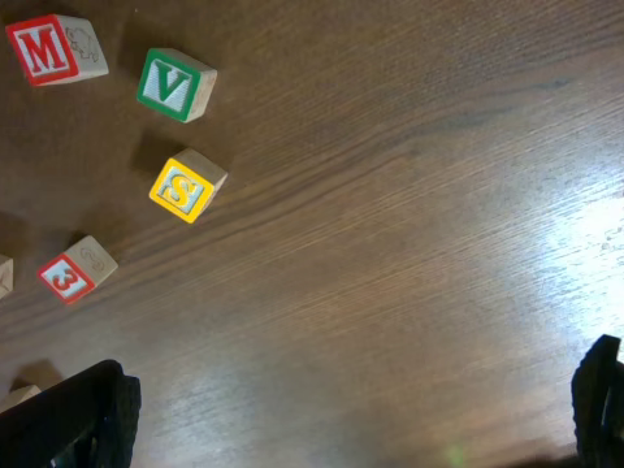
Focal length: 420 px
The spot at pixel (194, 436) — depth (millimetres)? 383
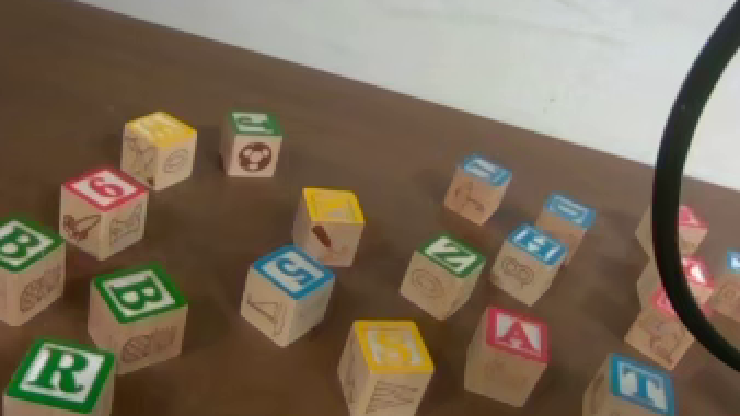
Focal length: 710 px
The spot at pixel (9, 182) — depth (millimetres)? 377
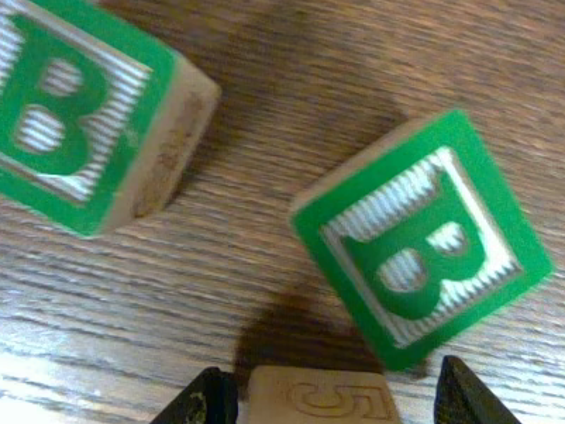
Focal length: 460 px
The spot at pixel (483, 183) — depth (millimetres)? 65
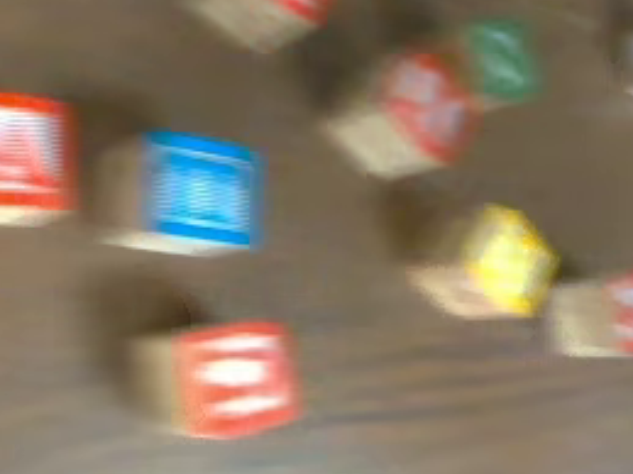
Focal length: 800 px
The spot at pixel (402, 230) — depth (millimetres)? 321
